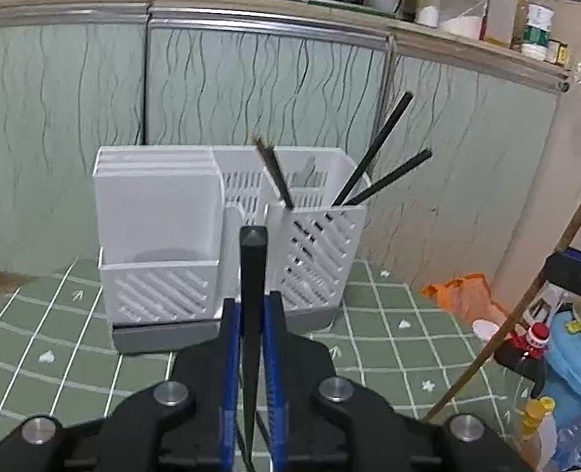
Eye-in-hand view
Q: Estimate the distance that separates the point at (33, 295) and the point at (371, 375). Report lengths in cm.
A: 38.2
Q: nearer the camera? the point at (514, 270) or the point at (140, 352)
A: point at (140, 352)
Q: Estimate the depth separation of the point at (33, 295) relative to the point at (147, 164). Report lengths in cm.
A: 7.8
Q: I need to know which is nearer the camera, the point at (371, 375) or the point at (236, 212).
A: point at (236, 212)
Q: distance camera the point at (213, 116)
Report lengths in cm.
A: 76.3
